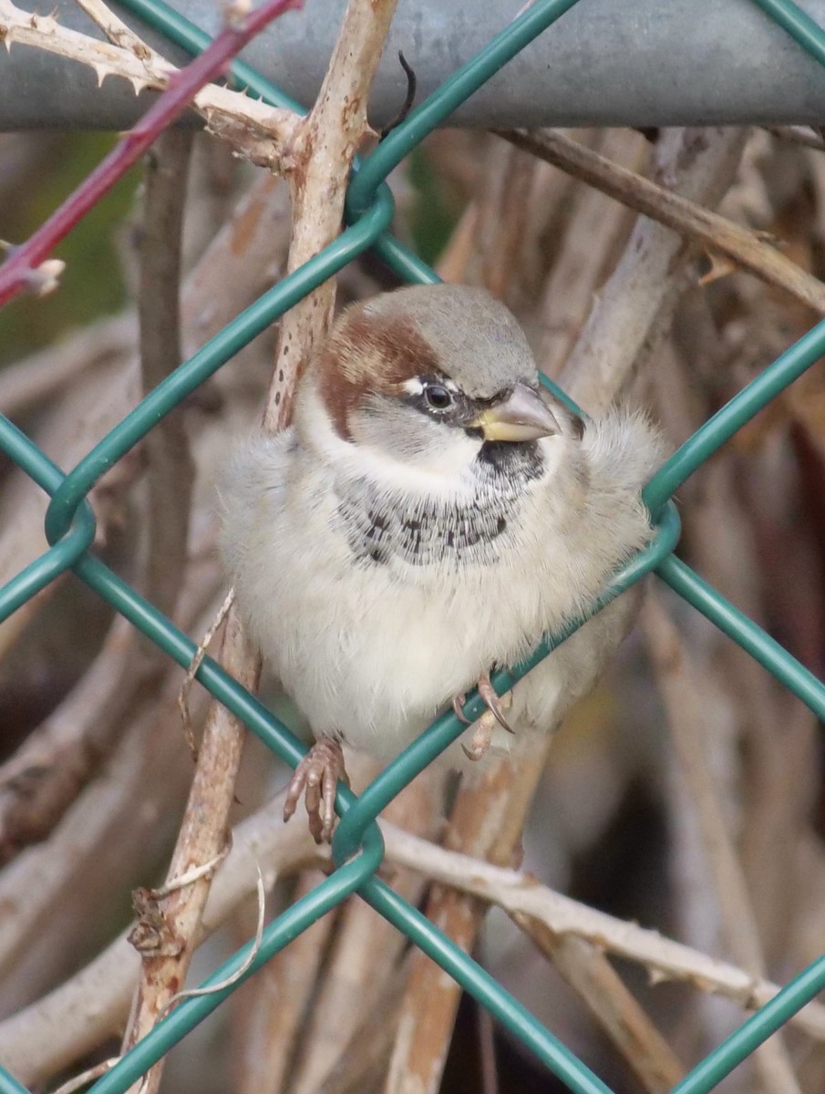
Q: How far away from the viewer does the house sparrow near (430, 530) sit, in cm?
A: approximately 25.2 cm
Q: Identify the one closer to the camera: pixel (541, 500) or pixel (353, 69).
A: pixel (353, 69)
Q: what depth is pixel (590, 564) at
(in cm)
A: approximately 25.0 cm
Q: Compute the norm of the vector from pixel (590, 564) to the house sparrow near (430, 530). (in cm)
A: approximately 1.9 cm
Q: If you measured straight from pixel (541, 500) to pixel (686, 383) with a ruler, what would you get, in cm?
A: approximately 11.0 cm
